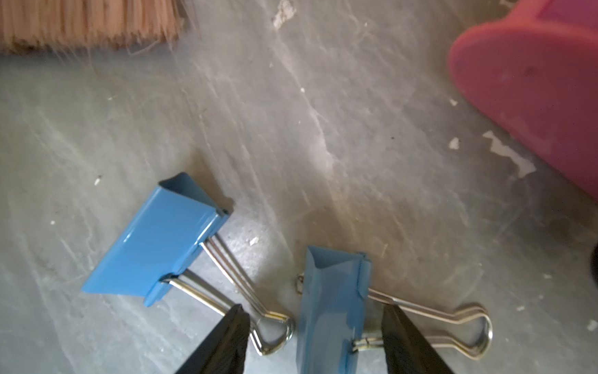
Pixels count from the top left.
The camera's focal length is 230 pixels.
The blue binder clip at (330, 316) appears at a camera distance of 85 millimeters.
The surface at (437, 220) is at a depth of 92 millimeters.
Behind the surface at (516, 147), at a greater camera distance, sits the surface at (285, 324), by 21 millimeters.
